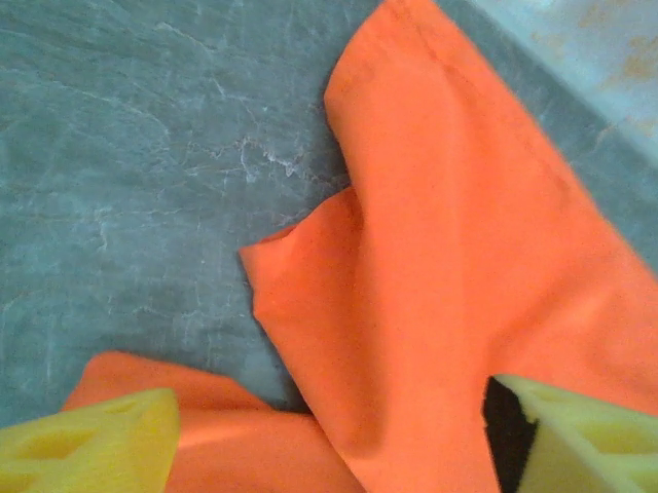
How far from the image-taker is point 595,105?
383mm

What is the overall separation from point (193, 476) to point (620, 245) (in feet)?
1.199

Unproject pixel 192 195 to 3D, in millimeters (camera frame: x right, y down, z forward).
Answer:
(-74, -29, 227)

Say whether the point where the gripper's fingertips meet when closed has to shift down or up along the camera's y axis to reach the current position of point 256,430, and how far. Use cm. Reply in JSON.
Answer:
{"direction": "down", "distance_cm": 5.8}

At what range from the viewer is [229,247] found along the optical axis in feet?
0.757

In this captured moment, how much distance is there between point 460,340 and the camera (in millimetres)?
240

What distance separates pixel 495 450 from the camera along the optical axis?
0.088 meters

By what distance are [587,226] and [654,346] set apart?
0.116 metres

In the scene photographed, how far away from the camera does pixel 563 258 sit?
1.022 ft

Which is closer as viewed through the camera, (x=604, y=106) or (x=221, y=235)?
(x=221, y=235)

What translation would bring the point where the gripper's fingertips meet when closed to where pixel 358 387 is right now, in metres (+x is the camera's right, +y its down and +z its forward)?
(0.017, 0.038, 0.116)

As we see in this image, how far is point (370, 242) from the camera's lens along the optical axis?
223 mm

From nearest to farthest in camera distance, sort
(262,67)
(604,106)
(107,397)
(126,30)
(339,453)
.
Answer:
(107,397)
(339,453)
(126,30)
(262,67)
(604,106)

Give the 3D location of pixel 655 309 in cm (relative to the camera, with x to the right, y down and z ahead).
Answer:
(28.1, 5.3, 33.9)

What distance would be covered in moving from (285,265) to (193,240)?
0.172 ft

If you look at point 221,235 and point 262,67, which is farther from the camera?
point 262,67

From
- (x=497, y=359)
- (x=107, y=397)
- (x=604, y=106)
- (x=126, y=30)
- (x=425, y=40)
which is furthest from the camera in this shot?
(x=604, y=106)

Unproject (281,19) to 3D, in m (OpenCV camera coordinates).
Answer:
(-0.028, -0.150, 0.263)

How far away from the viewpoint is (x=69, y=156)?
8.09 inches

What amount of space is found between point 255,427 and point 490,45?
340mm

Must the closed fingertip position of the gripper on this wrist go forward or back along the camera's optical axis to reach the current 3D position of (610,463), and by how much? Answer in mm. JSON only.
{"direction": "back", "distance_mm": 37}

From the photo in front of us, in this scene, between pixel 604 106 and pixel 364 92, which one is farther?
pixel 604 106

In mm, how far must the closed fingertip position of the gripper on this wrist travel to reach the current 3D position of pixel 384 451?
132

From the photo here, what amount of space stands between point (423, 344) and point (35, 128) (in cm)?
23.1

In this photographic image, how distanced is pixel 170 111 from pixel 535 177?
269 mm

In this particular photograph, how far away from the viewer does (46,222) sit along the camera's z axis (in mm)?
198

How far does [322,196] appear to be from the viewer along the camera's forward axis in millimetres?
257
